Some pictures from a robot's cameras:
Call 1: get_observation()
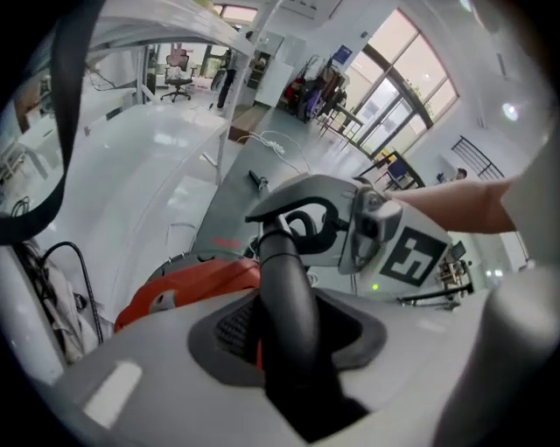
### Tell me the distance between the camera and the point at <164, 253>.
53.0 cm

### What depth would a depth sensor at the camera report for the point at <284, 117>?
235.2 cm

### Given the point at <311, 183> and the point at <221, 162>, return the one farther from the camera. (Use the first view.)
the point at <221, 162>

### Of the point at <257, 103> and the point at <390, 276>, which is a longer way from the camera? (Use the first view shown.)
the point at <257, 103>

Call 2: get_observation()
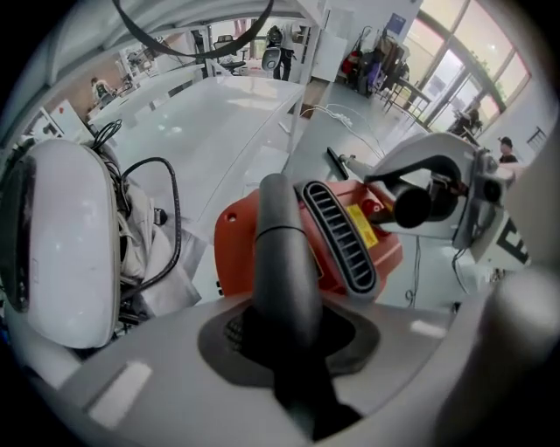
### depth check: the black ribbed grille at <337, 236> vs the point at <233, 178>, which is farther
the point at <233, 178>

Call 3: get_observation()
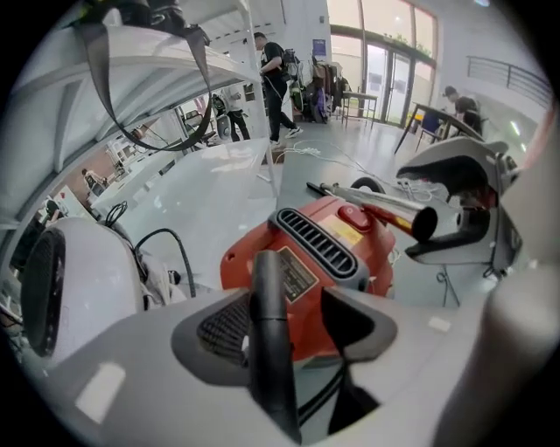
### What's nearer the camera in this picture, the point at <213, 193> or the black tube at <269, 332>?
the black tube at <269, 332>

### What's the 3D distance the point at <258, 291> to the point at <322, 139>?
226.3 cm

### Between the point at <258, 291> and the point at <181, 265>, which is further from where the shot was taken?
the point at <181, 265>

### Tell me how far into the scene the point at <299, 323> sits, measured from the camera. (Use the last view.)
10.7 cm

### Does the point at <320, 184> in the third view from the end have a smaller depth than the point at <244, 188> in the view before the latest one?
yes

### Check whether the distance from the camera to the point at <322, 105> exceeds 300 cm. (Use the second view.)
no

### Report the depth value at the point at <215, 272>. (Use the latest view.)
23.1 cm

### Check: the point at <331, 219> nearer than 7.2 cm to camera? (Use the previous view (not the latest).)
no

